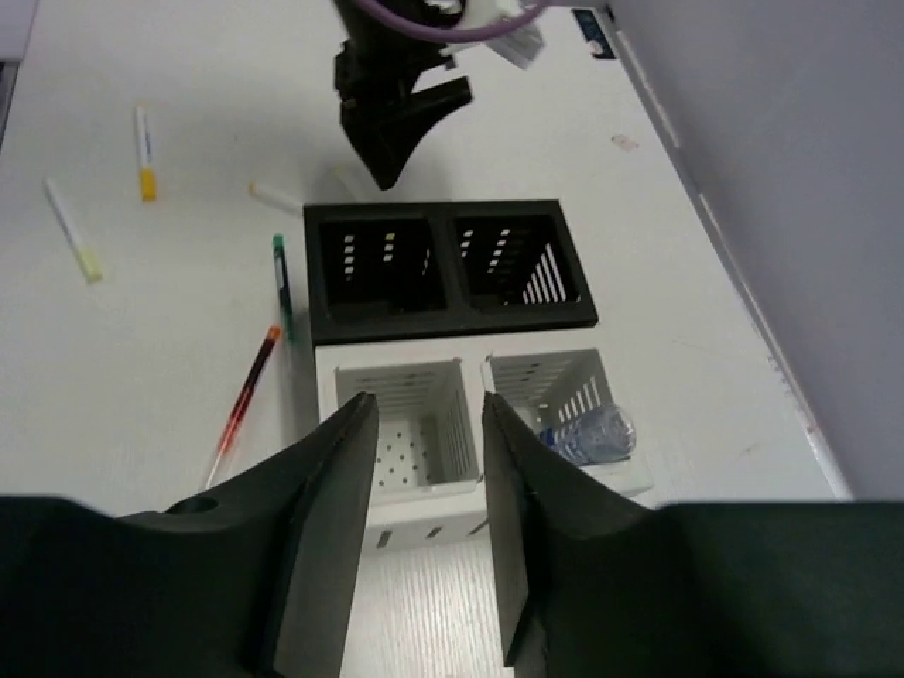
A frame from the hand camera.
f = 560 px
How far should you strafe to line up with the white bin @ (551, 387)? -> Right by 80mm.
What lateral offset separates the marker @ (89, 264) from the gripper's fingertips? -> Left by 303mm.
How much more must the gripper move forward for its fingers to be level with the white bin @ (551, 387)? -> Around 159mm.
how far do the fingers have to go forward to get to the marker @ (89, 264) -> Around 264mm.
